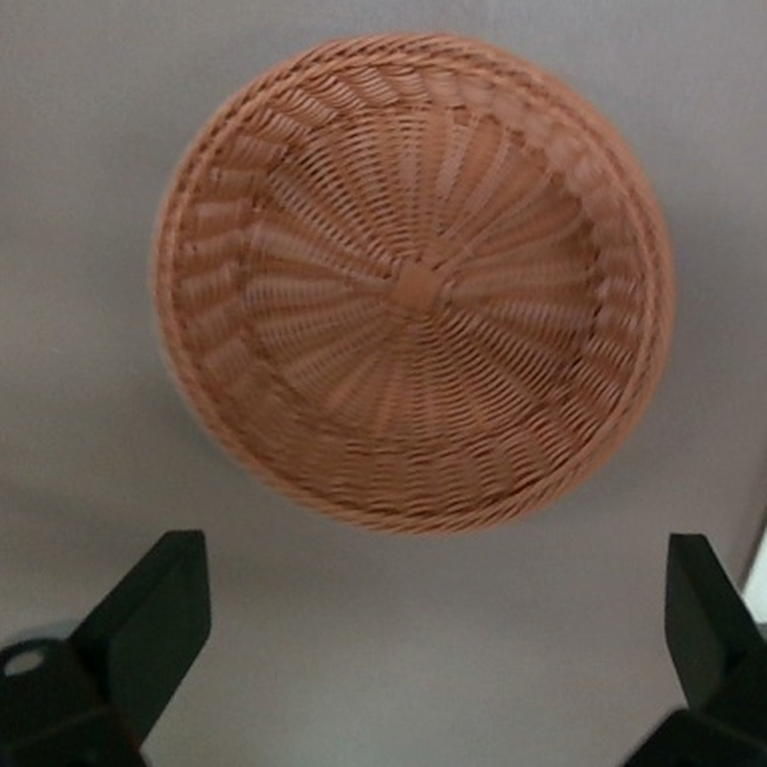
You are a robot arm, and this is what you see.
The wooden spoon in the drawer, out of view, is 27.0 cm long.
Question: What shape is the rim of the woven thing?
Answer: Round

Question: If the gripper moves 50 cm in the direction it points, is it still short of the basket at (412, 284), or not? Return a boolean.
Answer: false

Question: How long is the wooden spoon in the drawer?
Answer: 27.0 cm

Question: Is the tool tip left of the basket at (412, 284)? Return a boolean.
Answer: false

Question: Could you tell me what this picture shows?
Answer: An empty, round woven basket sits on a plain grey surface, with two dark gripper fingers reaching in from the bottom corners.

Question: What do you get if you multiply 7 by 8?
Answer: 56

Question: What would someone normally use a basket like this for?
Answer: Holding things like bread or fruit

